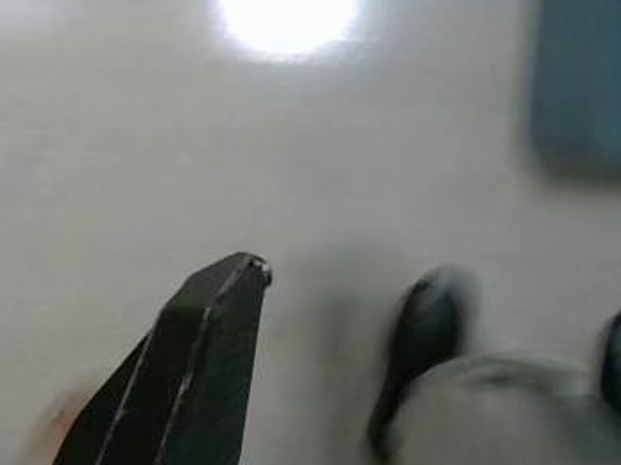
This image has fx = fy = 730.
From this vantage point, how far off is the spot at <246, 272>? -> 4.1 in
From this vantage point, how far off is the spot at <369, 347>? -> 25.3 in
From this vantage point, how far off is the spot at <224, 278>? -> 4.0 in
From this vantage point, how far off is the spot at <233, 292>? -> 3.9 in
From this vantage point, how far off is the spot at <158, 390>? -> 3.2 in
